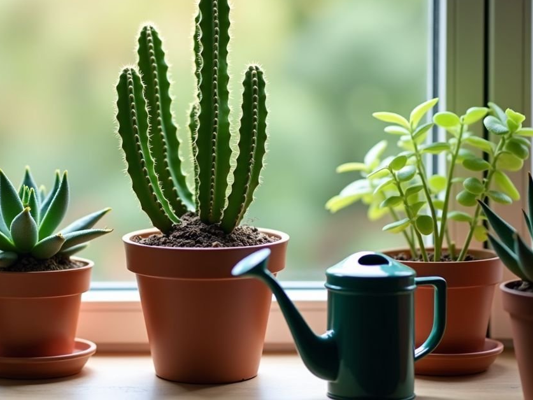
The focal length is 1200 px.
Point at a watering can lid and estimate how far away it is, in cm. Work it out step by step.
Pixel: (370, 273)
Opposite edges: (325, 272), (415, 274)
Apparent span = sqrt((415 - 325)**2 + (274 - 272)**2) = 90 px
Real span ~ 7.7 cm
Depth = focal length * real span / apparent span = 1200 * 7.7 / 90 = 102.7 cm
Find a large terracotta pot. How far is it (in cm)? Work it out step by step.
Pixel: (203, 307)
Opposite edges: (153, 228), (246, 378)
Apparent span = sqrt((246 - 153)**2 + (378 - 228)**2) = 176 px
Real span ~ 16.1 cm
Depth = focal length * real span / apparent span = 1200 * 16.1 / 176 = 109.8 cm
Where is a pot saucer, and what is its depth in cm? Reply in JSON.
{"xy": [32, 362], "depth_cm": 112.8}
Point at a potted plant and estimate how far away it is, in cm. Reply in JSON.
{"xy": [206, 214], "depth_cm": 114.8}
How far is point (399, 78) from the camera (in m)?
1.296
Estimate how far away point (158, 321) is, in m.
1.118
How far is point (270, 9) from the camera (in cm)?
129.8
